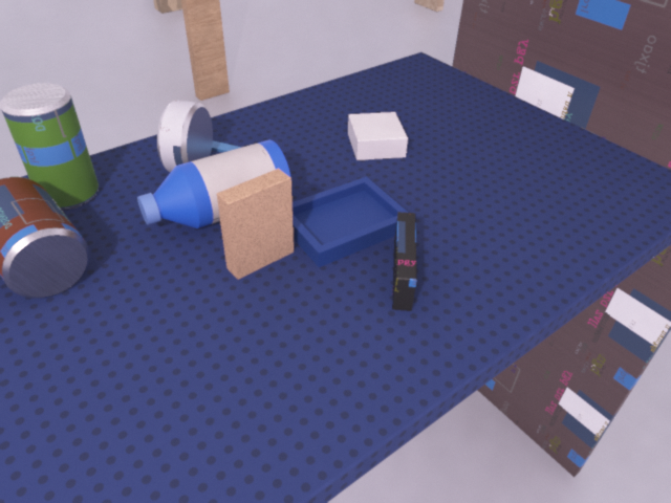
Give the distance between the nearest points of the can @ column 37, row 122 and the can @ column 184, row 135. approx. 0.073 m
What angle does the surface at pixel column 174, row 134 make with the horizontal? approx. 54 deg
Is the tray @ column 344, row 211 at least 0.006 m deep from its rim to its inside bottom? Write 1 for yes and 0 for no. 1
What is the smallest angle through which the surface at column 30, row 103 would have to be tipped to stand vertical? approx. 90 deg
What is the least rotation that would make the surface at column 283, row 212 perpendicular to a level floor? approx. 0 deg
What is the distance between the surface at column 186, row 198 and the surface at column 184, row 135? approx. 0.097 m
